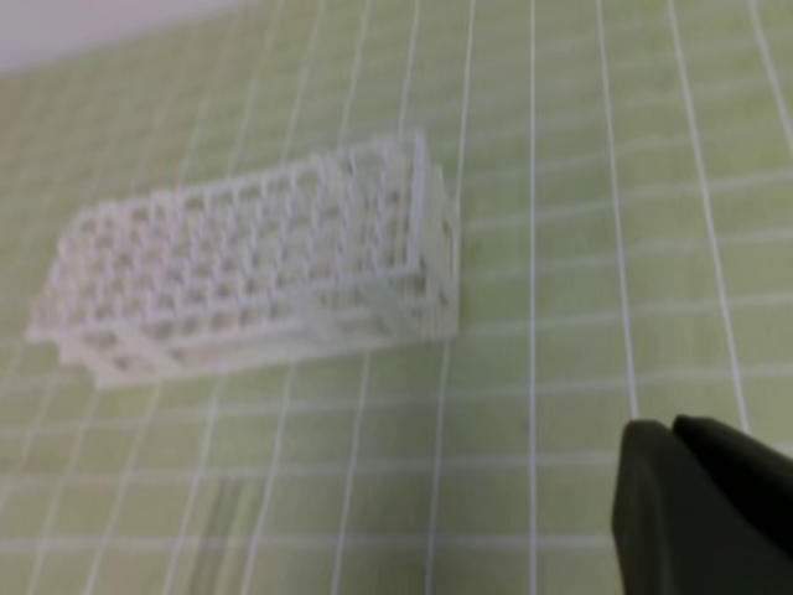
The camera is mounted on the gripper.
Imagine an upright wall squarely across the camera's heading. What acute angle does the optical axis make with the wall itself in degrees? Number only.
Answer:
42
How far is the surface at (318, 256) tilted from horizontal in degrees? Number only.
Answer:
4
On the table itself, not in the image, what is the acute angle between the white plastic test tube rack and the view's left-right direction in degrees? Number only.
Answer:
6
